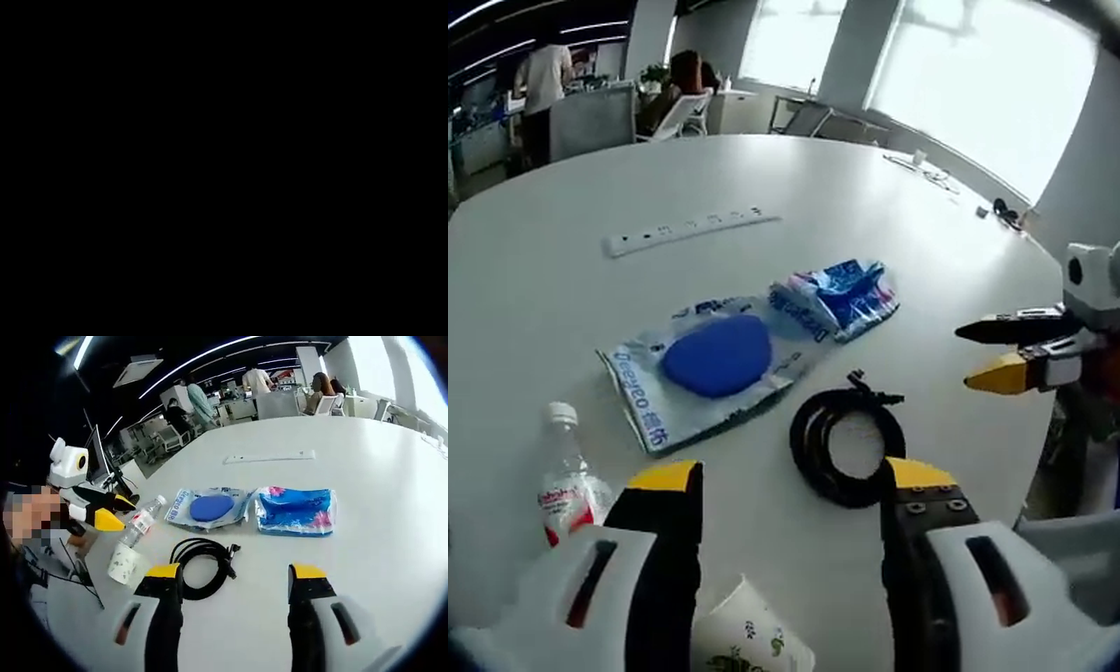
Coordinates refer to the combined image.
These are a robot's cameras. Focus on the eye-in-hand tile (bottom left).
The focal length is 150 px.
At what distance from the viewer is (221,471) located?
1.506 ft

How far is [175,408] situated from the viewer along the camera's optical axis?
2.81 m

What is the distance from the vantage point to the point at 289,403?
122.8cm

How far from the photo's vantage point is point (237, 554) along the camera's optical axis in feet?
0.74

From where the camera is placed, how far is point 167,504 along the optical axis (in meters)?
0.41

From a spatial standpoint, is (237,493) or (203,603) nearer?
(203,603)

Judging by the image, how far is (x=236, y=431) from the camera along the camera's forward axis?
82.2 cm

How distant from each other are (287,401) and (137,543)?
1.68 meters

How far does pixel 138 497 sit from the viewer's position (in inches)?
20.23

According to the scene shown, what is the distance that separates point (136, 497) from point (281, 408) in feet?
5.06

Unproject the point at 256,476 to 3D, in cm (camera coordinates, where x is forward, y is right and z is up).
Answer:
(37.8, 6.2, 6.0)

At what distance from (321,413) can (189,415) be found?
99.83 inches

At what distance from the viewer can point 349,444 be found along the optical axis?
37.0 centimetres

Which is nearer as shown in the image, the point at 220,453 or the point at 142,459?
the point at 220,453

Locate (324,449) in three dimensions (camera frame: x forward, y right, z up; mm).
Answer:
(388, 295, 162)

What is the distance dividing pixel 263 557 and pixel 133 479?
2053mm

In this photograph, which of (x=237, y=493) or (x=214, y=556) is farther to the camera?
(x=237, y=493)
